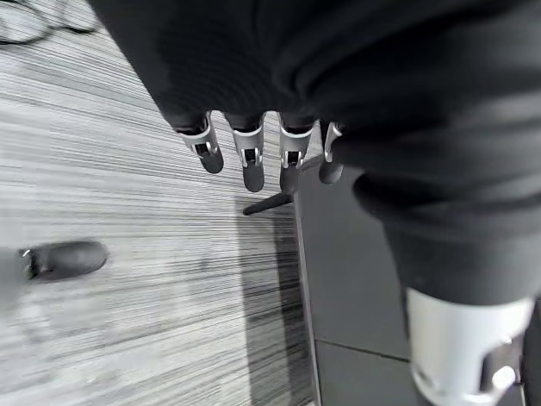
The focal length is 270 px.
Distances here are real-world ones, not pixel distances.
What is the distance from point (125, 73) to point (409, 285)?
0.739 meters

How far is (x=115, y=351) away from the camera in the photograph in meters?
0.526

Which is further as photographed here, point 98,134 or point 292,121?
point 98,134

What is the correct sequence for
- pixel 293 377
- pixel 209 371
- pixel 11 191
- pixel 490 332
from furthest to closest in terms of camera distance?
pixel 293 377, pixel 209 371, pixel 11 191, pixel 490 332

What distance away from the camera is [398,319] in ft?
1.421

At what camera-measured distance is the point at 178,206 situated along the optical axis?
26.05 inches

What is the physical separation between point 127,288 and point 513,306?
63.1cm

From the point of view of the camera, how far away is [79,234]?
20.78 inches

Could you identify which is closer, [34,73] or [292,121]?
[292,121]

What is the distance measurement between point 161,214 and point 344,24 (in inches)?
25.33

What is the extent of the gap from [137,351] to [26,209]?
13.39 inches

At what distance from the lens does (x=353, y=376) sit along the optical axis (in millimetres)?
493

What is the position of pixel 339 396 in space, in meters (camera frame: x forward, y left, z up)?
(0.514, -0.139, -0.388)

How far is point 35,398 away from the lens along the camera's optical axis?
437 mm

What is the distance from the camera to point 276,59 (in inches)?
2.48

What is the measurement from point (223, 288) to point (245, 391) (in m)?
0.284

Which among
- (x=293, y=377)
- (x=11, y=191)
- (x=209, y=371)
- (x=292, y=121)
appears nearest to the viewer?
(x=292, y=121)

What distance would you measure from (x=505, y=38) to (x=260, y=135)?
0.113 meters

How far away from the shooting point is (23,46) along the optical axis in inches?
20.76

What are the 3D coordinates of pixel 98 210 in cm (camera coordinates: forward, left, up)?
(55.5, 34.7, -1.7)

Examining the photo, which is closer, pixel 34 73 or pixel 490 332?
pixel 490 332

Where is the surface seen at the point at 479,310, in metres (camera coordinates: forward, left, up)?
(0.066, -0.053, -0.027)

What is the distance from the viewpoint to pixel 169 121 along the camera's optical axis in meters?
0.108
